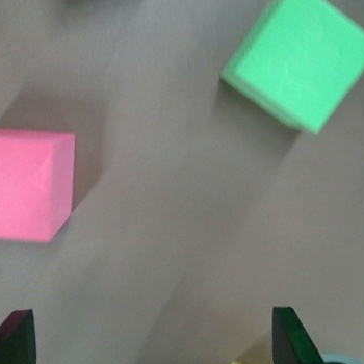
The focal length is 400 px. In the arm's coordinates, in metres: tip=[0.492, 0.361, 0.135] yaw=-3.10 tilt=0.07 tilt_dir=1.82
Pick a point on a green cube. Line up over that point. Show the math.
Green cube: pixel (301, 55)
Where the gripper would land: (161, 214)
Gap right in the picture ≈ 0.083 m
Gap up in the picture ≈ 0.109 m
Picture right, in the arm's axes = (cos(yaw), sin(yaw)) = (cos(-3.10), sin(-3.10)) = (-0.999, -0.042)
Picture up, in the arm's axes = (-sin(yaw), cos(yaw)) = (0.042, -0.999)
Move = gap right × picture right + gap up × picture up = 0.083 × (-0.999, -0.042) + 0.109 × (0.042, -0.999) = (-0.078, -0.112) m
Target = tip + move = (0.492, 0.361) + (-0.078, -0.112) = (0.414, 0.249) m
Length of the move = √((-0.078)² + (-0.112)²) = 0.136 m
Lined up already (within 0.02 m)? 0.136 ≥ 0.02, so no
